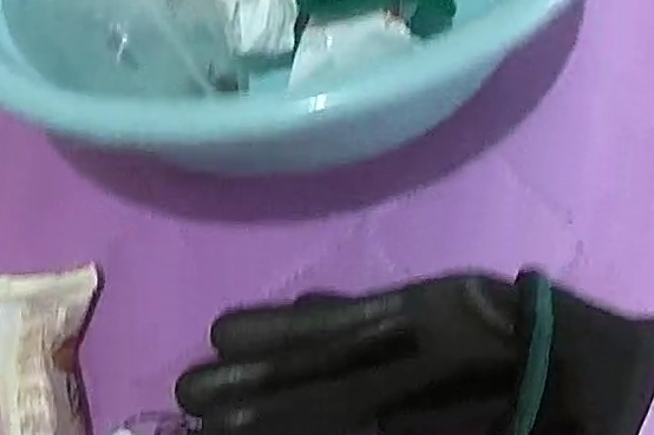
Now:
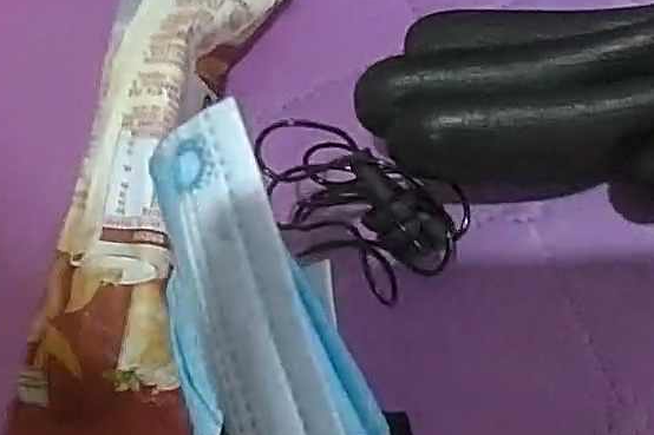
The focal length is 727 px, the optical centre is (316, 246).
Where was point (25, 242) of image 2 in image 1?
out of view
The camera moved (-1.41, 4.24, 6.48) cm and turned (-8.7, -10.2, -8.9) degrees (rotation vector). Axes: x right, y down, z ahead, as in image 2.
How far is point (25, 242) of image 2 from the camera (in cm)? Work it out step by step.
In image 1: out of view, so can't triangulate
Depth by eye: about 20.6 cm
